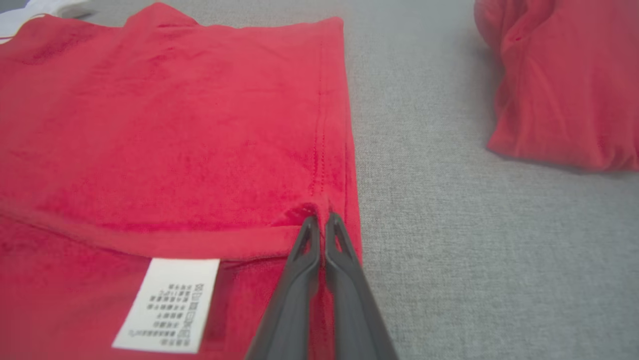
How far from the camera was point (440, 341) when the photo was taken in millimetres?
104

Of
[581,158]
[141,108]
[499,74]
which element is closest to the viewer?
[581,158]

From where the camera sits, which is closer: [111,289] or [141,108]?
[111,289]

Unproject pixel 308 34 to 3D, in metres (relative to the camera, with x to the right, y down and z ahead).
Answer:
(-0.008, -0.130, 0.190)

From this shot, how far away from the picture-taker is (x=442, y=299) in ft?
0.362

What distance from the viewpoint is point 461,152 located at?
0.145 metres

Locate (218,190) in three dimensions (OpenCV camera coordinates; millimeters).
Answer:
(-53, -6, 129)

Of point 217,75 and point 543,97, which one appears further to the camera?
point 217,75

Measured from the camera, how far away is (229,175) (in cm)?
13.3

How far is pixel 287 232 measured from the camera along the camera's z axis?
0.116 m

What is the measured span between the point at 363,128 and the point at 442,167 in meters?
0.051

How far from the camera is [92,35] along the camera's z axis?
18.9 cm

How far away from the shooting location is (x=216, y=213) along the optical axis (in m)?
0.124

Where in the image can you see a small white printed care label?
[167,302]

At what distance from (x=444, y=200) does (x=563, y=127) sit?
0.073m

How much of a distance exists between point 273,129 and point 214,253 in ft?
0.256

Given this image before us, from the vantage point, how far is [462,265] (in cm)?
11.6

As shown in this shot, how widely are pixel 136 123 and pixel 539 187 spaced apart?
0.780ft
